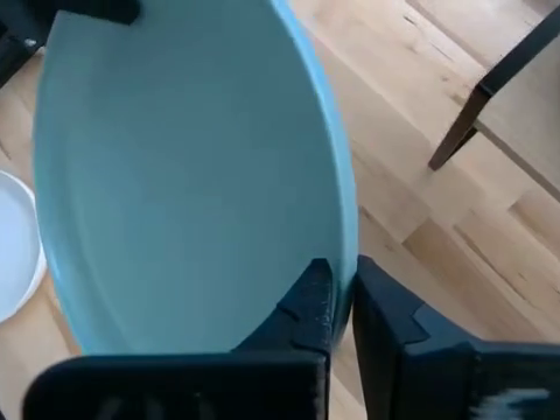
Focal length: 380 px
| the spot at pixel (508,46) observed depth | 35.1 cm |
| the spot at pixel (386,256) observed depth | 35.9 cm |
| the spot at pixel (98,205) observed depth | 18.8 cm |
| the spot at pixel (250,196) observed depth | 13.7 cm |
